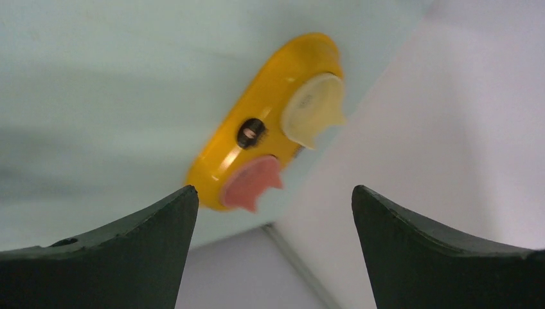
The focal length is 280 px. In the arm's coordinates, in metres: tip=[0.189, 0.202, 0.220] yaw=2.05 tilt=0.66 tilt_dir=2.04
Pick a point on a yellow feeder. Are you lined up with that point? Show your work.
Yellow feeder: at (288, 106)
Spot straight below the gripper: (131, 33)
Gap right in the image ≈ 0.164 m
Gap up in the image ≈ -0.154 m
Image right, in the arm's axes = (cos(yaw), sin(yaw)) = (cos(2.05), sin(2.05)) = (-0.461, 0.887)
Image up, in the arm's axes = (-sin(yaw), cos(yaw)) = (-0.887, -0.461)
Move = gap right × image right + gap up × image up = 0.164 × (-0.461, 0.887) + (-0.154) × (-0.887, -0.461) = (0.061, 0.216) m
New position = tip + move = (0.189, 0.202) + (0.061, 0.216) = (0.250, 0.418) m
Length of the move = √(0.061² + 0.216²) = 0.224 m
Lined up (within 0.02 m)? 0.224 ≥ 0.02, so no
